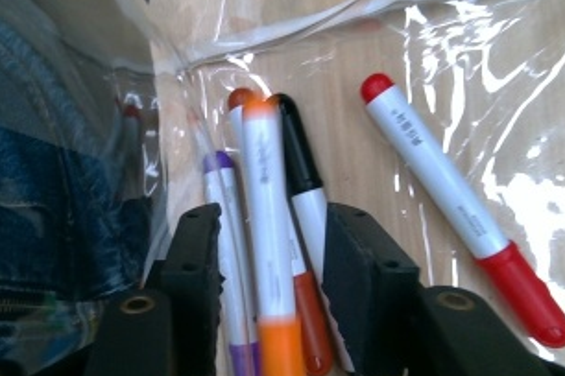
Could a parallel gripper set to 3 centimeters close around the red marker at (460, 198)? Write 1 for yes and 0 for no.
1
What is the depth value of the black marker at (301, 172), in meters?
0.175 meters
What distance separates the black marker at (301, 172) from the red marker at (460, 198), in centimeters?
6.6 centimeters
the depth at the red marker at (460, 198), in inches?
6.5 inches
